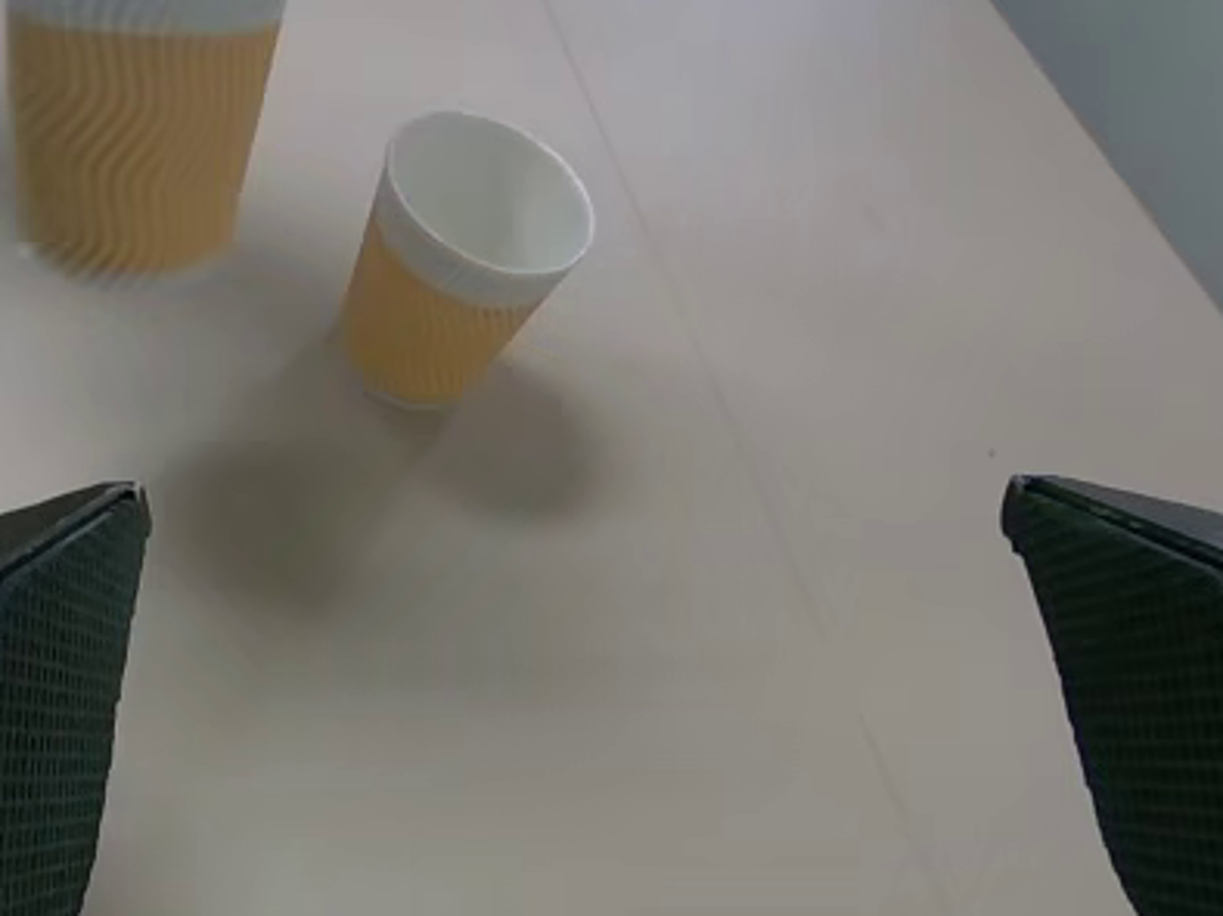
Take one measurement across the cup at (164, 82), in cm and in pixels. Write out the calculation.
Physical size ≈ 5.9 cm
Endpoints: (8, 47), (259, 104)
Apparent size = √((259 − 8)² + (104 − 47)²) = 257 px
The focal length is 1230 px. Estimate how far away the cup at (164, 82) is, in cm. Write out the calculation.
Distance = focal length × physical size / apparent size = 1230 × 5.9 / 257 = 28.2 cm
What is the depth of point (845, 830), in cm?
39.2
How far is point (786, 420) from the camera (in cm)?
49.4
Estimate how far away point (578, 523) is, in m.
0.424
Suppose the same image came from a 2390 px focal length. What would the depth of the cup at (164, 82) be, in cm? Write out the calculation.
Distance = focal length × physical size / apparent size = 2390 × 5.9 / 257 = 54.9 cm
